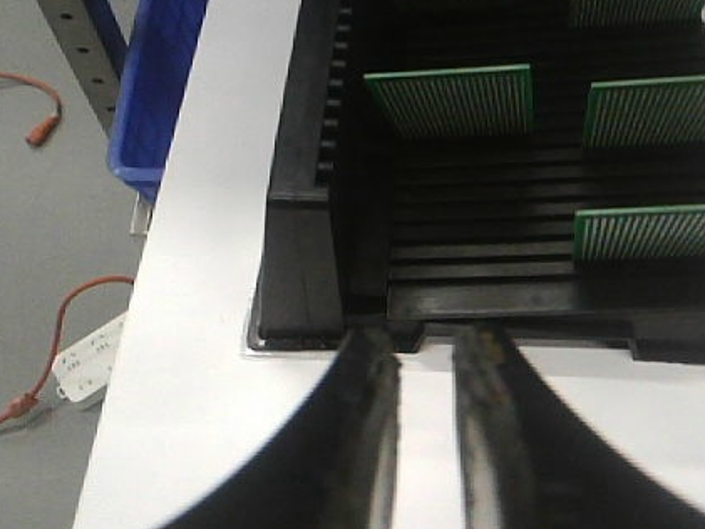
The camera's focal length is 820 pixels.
So how far away from us is the point at <417, 97> in this picture? (Unit: centimetres) Tell me briefly.
Roughly 30.9 cm from the viewpoint.
Roughly how far is the point at <427, 424> from the small blue bin at pixel <168, 44> in the actual scene? (Unit: centimetres) Tell me briefly.
Looks like 77.1 cm.
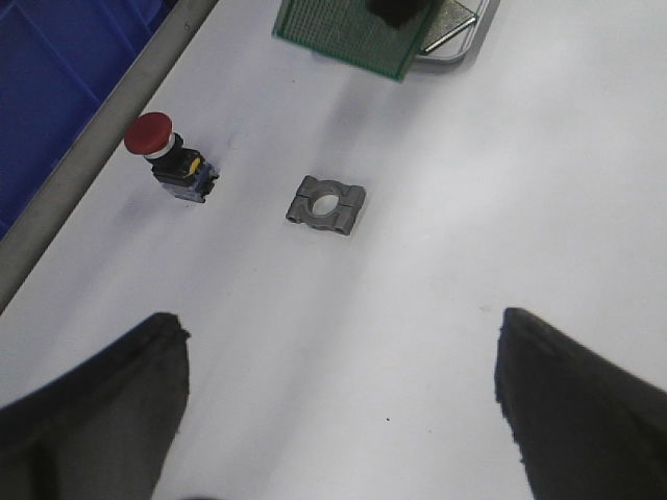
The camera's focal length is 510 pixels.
So how far away from us is the held circuit board at pixel <344, 35> in this picture? (Unit: centimetres) Tell me briefly.
Roughly 30.9 cm from the viewpoint.
Roughly how far is the point at <477, 91> from the held circuit board at pixel <344, 35> in the actual scene? (Unit: centimetres) Tell me briefly.
Looks like 14.6 cm.
